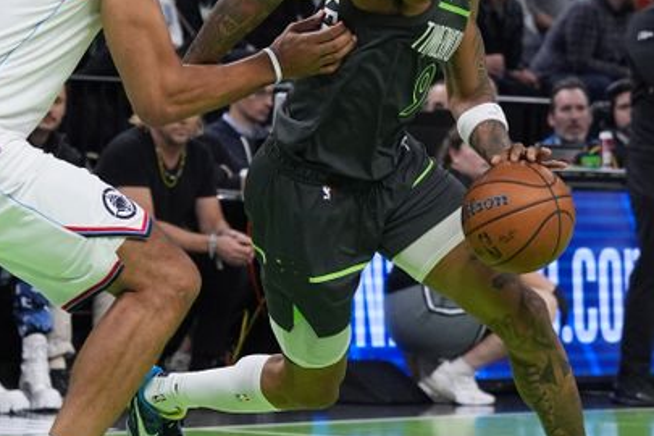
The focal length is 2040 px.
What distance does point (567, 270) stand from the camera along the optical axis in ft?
38.5

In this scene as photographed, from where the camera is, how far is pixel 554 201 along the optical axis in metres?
5.98

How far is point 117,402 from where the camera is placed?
557cm

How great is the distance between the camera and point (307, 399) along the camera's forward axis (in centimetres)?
663

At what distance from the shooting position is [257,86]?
5501mm

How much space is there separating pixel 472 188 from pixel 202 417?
14.8ft

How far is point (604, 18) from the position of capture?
1459cm

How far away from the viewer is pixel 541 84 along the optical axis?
564 inches

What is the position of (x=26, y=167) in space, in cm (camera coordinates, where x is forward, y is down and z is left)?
(550, -14, 81)

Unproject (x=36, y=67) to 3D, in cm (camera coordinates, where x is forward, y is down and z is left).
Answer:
(564, -42, 80)

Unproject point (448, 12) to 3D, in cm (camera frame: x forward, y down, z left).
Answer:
(613, -62, -37)

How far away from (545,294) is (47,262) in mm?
5814

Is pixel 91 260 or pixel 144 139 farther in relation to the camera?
pixel 144 139

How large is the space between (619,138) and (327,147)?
7.11m

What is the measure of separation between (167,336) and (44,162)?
0.58 metres

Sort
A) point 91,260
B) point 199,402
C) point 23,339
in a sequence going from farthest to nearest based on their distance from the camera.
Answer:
point 23,339, point 199,402, point 91,260

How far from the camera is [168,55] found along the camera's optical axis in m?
5.48

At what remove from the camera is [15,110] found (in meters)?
5.62

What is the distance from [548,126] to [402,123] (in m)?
7.72

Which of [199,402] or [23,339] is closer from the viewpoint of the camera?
[199,402]

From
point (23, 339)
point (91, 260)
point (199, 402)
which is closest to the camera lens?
point (91, 260)

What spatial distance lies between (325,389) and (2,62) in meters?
1.66
